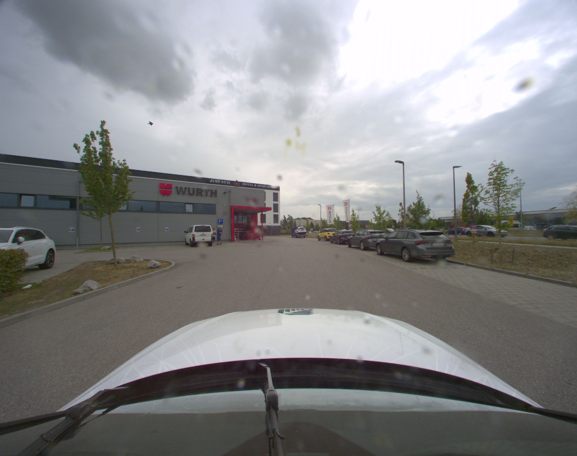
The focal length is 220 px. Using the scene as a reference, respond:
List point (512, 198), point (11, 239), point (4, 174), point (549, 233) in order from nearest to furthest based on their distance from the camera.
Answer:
1. point (11, 239)
2. point (512, 198)
3. point (4, 174)
4. point (549, 233)

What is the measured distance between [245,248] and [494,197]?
1648 cm

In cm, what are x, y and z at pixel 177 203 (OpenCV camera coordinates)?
(-1252, -253, 2357)

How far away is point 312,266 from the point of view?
855cm

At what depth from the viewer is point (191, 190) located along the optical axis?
24176 millimetres

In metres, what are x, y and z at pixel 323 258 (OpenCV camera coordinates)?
(1.58, 1.61, 11.07)

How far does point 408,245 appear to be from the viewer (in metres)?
9.65

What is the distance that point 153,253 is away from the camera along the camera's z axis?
1463 centimetres

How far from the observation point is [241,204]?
89.5 ft

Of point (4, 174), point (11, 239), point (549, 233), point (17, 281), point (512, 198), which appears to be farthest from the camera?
point (549, 233)

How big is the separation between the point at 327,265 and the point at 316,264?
56cm

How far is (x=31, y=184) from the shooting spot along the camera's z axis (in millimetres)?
17701

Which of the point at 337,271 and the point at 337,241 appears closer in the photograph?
the point at 337,271

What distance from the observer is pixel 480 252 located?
16.3 metres

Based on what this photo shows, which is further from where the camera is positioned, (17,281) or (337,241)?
(337,241)

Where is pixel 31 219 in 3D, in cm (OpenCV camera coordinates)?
(-2132, -56, 1763)

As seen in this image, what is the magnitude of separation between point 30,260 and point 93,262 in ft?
17.0

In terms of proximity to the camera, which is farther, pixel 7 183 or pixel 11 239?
pixel 7 183

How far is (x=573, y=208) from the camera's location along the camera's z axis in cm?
2992

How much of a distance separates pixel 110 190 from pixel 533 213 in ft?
350

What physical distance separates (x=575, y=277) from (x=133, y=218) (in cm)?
2832

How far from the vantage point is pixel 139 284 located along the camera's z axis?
612 centimetres

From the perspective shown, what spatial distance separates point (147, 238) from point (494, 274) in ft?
84.8
